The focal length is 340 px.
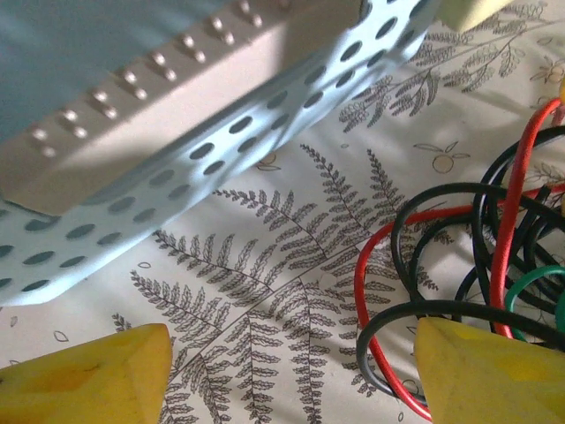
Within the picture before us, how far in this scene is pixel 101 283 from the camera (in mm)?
140

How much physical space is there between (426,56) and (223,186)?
0.108m

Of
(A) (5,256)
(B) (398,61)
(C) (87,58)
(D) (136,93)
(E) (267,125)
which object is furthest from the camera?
(C) (87,58)

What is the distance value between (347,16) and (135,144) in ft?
0.170

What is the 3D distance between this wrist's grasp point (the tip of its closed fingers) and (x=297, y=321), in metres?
0.037

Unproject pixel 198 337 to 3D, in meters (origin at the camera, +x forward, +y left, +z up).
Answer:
(0.132, 0.034, -0.048)

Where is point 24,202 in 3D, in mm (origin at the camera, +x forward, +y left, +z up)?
(63, 48, 2)

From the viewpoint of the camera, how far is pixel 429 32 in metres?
0.157

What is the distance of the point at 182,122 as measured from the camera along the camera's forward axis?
7.1 centimetres

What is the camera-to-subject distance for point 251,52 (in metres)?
0.064

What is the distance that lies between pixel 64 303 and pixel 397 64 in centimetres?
17.2

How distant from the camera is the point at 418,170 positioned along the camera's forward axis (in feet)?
0.463

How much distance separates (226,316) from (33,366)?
70 mm

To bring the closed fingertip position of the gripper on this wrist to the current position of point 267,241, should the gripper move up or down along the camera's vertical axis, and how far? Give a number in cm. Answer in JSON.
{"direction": "up", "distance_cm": 2.3}

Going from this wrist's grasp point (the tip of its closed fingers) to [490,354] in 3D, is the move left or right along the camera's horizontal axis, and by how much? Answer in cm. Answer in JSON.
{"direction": "right", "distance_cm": 4.1}

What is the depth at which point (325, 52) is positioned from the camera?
0.101 metres

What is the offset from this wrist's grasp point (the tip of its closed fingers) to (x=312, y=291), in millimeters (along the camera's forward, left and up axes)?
(39, -9, 4)

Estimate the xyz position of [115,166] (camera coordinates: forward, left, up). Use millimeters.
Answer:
(70, 35, 9)

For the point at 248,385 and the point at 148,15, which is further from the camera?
the point at 148,15

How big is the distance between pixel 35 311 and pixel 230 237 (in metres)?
0.086

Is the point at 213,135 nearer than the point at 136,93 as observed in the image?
No

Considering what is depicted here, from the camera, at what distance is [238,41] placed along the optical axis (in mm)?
63

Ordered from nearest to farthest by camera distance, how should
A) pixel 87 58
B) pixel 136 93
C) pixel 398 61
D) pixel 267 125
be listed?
pixel 136 93, pixel 267 125, pixel 398 61, pixel 87 58

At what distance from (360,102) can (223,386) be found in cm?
12.8

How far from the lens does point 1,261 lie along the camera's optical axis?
0.090 metres

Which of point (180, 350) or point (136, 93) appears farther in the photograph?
point (180, 350)

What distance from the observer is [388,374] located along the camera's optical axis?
0.357 ft
